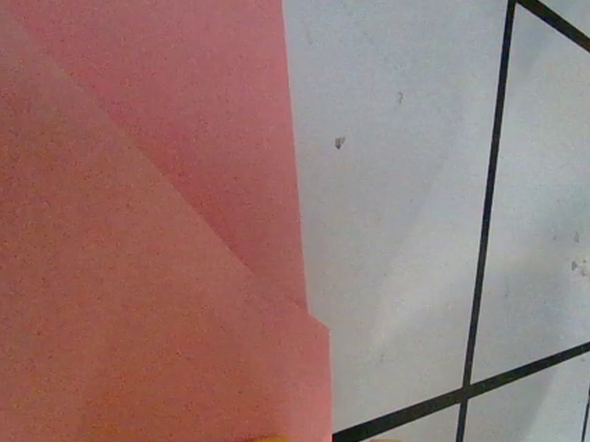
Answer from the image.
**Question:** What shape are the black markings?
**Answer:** They are straight lines that cross each other.

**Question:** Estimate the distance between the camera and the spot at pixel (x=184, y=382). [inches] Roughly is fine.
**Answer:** 3

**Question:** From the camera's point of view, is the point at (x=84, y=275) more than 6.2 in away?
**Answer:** No

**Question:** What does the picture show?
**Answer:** A pink, paper-like sheet with overlapping layers covers the left side, over a pale surface marked with black lines.

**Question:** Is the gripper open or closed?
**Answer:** Can't tell from this view

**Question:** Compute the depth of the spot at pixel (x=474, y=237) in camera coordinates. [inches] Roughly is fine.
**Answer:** 5

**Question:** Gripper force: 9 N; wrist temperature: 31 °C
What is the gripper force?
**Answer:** 9 N

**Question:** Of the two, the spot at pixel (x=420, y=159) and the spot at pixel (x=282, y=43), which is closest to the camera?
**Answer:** spot at pixel (x=282, y=43)

